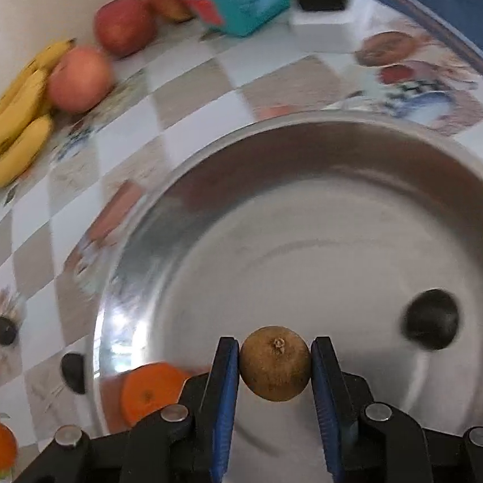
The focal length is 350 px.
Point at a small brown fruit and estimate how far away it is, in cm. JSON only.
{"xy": [273, 363], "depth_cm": 11.3}
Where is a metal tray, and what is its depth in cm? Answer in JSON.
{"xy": [315, 223], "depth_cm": 18.7}
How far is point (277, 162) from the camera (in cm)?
18.9
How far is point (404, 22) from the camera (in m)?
0.217
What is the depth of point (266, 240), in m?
0.194
